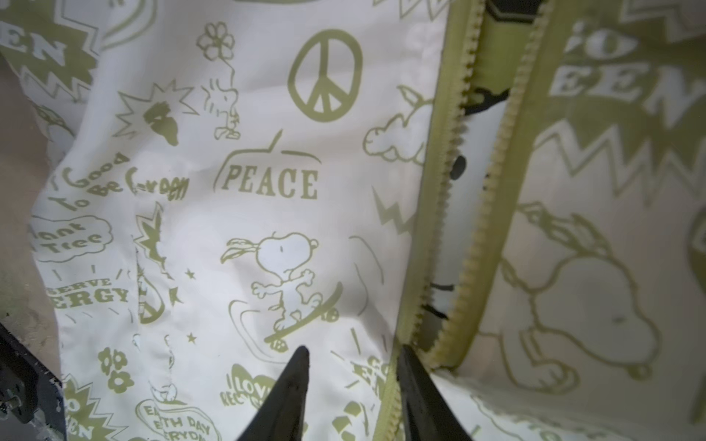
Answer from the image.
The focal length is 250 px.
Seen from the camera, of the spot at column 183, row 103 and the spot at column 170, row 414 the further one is the spot at column 170, row 414.
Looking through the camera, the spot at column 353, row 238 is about 103 millimeters away.
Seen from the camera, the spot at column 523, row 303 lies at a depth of 83 millimeters.
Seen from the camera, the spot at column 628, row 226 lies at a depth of 68 millimeters.
